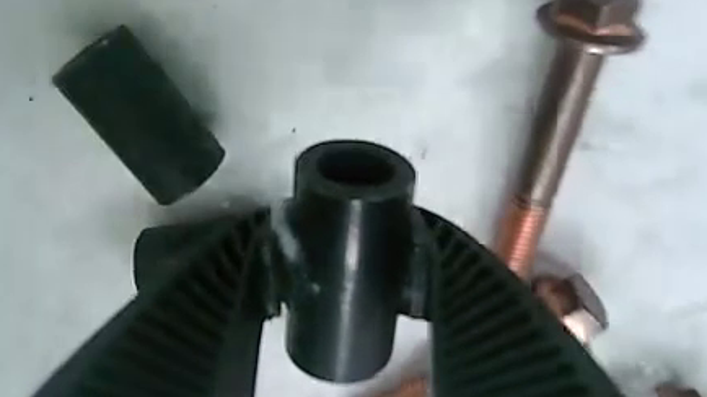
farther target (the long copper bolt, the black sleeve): the long copper bolt
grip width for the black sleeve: 1 inch
